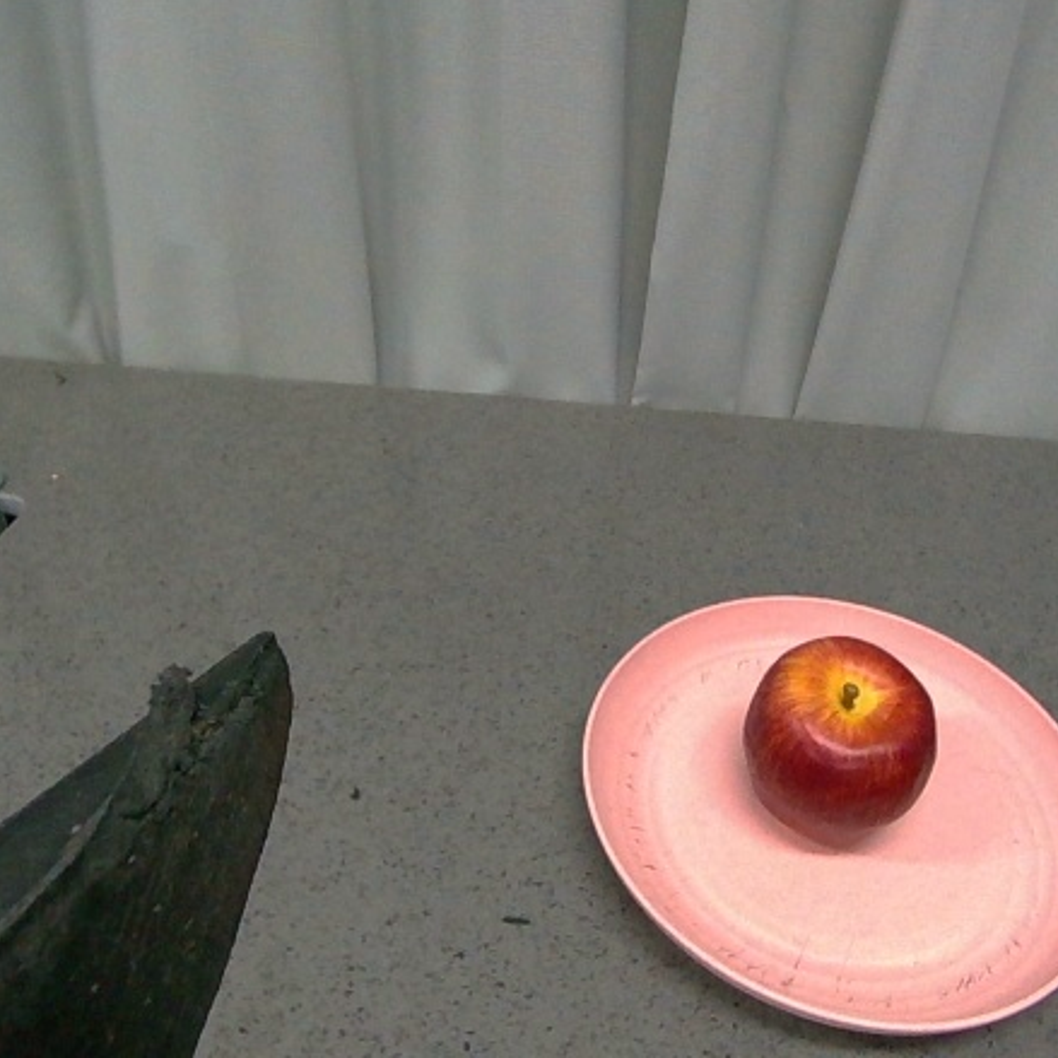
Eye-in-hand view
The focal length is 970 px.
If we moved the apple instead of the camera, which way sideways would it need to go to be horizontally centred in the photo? left
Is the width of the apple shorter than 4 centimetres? nope
